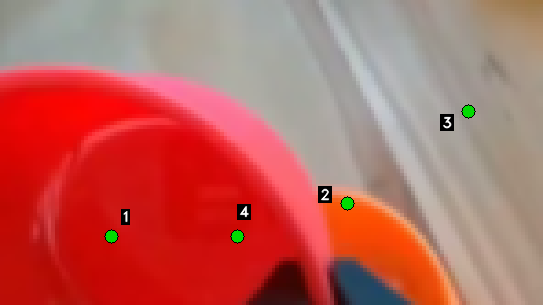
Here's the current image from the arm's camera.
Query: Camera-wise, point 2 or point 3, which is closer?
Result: Point 2
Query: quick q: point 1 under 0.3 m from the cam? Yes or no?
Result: Yes
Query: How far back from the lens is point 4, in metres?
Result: 0.125 m
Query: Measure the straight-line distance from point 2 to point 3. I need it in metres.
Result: 0.081 m
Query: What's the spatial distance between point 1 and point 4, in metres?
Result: 0.027 m
